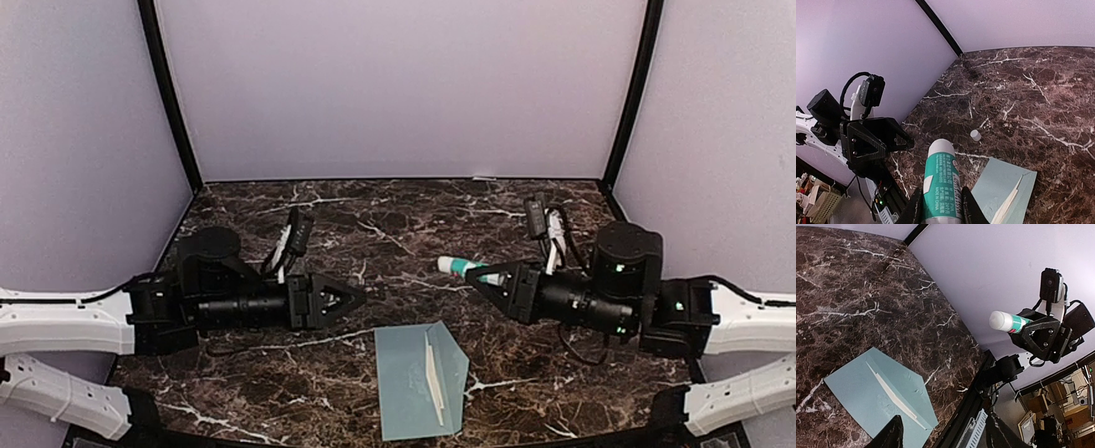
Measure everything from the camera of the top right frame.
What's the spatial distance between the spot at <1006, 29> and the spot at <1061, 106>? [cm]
Roughly 43.3 centimeters.
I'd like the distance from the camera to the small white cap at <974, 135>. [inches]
Roughly 16.4 inches.
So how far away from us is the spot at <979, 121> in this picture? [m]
Roughly 0.467 meters.
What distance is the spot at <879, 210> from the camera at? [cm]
Roughly 44.9 centimeters.
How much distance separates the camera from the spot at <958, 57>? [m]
Roughly 0.861 meters.
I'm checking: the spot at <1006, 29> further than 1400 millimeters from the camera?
No.
